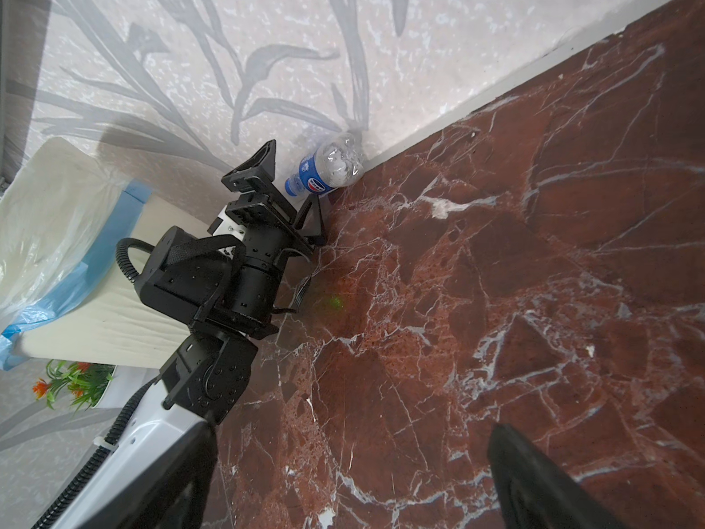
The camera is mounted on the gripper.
Looking down the gripper's axis, the fingertips are behind the bottle by 34.6 centimeters.
In the left-right direction, the bottle is displaced from the claw by 1.8 centimeters to the left.
To face the bottle head-on, the arm should shift in its camera frame up.
